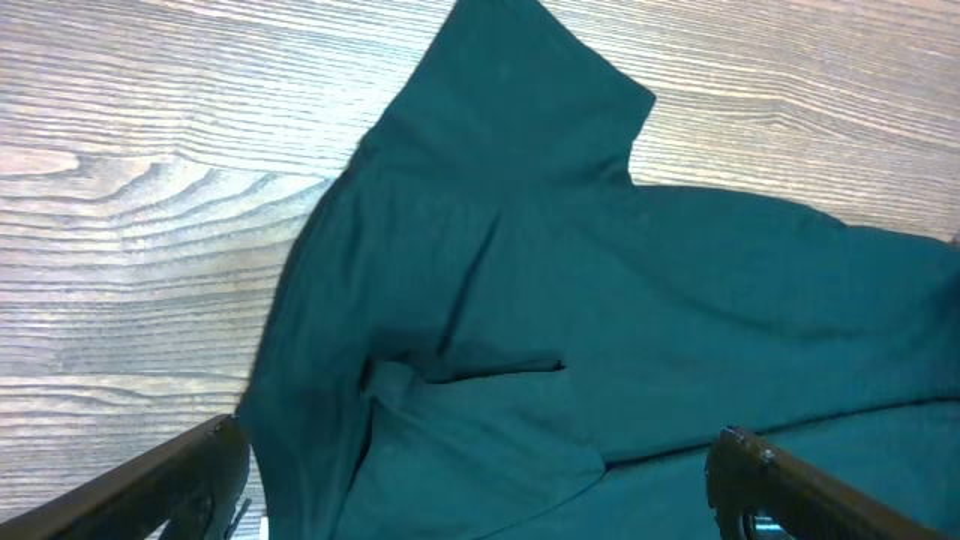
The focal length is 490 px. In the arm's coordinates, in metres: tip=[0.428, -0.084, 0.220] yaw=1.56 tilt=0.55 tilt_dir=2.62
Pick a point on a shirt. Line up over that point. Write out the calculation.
Shirt: at (600, 300)
Spot straight below the gripper: (379, 329)
Error right in the picture ≈ 0.158 m
Error up in the picture ≈ 0.017 m
Picture right, in the arm's axes = (cos(yaw), sin(yaw)) = (cos(1.56), sin(1.56)) = (0.011, 1.000)
Picture up, in the arm's axes = (-sin(yaw), cos(yaw)) = (-1.000, 0.011)
Move = error right * picture right + error up * picture up = 0.158 * (0.011, 1.000) + 0.017 * (-1.000, 0.011) = (-0.015, 0.158) m
Target = tip + move = (0.428, -0.084) + (-0.015, 0.158) = (0.413, 0.074) m
Length of the move = sqrt((-0.015)^2 + 0.158^2) = 0.159 m
Lined up already (within 0.02 m)? 0.159 >= 0.02, so no
